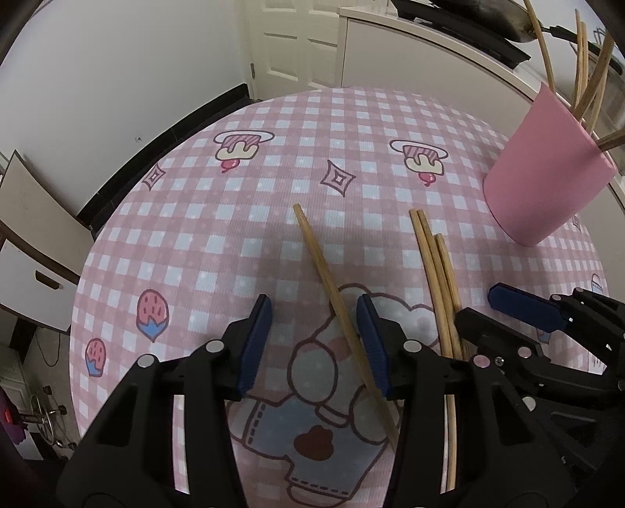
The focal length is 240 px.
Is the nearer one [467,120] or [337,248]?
[337,248]

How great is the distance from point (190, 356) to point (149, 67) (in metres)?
1.411

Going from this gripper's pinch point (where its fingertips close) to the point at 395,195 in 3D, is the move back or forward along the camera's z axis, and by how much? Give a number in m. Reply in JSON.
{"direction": "forward", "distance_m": 0.030}

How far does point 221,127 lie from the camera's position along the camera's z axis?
0.197 m

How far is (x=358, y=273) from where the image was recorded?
13.5 cm

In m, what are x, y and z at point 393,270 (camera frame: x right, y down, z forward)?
(0.046, 0.017, 0.136)

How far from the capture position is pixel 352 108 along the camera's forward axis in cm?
21.1

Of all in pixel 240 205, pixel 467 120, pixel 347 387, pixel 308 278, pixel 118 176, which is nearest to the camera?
pixel 347 387

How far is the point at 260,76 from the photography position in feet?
4.025

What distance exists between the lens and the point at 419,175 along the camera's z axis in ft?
0.559

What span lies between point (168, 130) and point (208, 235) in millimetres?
1431

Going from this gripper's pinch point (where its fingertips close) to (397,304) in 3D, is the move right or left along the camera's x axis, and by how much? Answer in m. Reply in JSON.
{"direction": "right", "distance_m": 0.047}

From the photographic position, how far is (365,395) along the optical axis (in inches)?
4.09

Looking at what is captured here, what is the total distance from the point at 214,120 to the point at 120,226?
1462mm

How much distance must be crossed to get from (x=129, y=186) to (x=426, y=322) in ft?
5.040

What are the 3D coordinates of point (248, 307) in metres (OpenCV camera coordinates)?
(-0.036, 0.036, 0.125)

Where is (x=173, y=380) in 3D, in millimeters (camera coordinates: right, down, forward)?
(-48, 47, 61)

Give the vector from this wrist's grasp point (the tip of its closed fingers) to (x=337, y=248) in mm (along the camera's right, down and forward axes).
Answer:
(14, -31, 11)

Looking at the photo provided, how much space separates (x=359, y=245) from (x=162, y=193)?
0.152m

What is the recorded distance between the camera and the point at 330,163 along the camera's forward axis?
0.568 ft

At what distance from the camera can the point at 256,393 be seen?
10.3 centimetres

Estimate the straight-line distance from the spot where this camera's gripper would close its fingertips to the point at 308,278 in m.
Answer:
0.014

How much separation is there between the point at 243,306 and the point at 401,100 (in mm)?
256

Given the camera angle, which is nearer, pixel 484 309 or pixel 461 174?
pixel 484 309

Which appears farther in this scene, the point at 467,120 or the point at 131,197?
the point at 467,120

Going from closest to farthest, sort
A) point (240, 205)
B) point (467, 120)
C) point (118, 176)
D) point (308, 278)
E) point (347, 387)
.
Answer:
point (347, 387) < point (308, 278) < point (240, 205) < point (467, 120) < point (118, 176)
